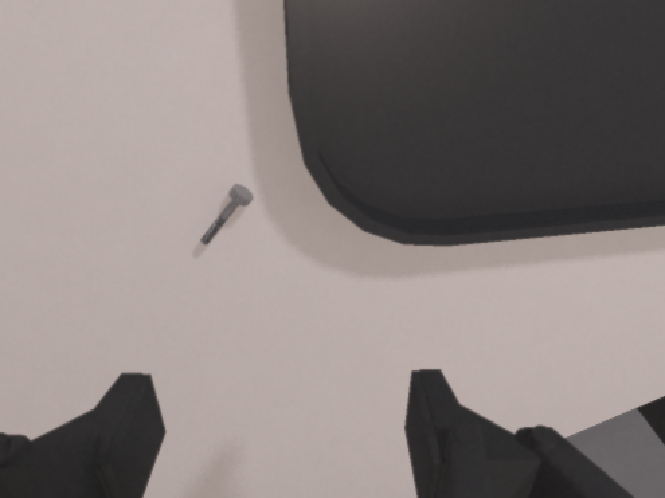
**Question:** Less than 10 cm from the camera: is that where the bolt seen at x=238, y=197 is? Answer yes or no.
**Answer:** No

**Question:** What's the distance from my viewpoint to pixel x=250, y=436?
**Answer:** 23.4 cm

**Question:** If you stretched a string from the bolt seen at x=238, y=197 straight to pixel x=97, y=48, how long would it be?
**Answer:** 5.2 cm

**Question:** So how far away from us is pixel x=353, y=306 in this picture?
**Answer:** 18.7 cm

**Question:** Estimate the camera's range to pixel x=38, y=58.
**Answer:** 11.4 cm

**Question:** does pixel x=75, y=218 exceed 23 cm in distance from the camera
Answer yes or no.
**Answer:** No

